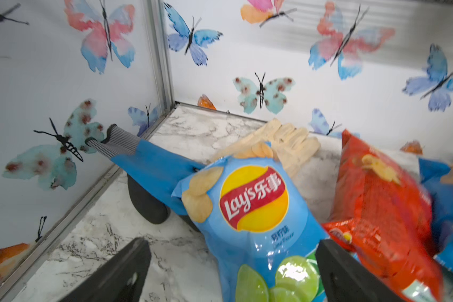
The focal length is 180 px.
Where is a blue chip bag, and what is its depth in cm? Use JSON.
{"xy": [261, 229], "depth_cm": 17.4}
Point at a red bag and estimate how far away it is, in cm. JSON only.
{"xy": [381, 216], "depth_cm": 19.7}
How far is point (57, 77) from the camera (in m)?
0.266
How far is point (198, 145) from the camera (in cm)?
38.1
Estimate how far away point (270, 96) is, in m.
0.459
